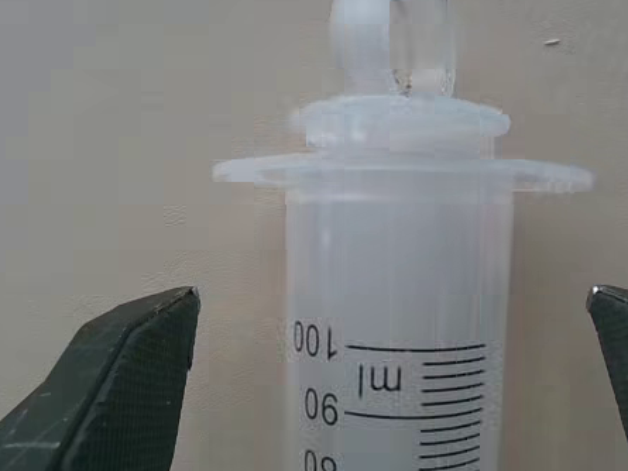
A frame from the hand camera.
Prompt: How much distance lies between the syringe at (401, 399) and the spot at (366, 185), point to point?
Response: 3 centimeters.

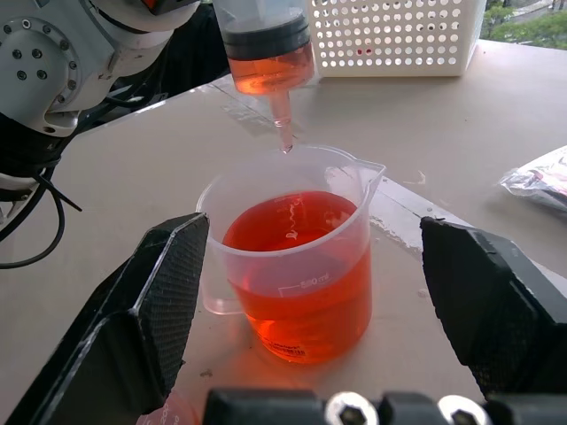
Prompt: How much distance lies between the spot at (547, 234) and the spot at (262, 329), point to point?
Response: 20 centimeters.

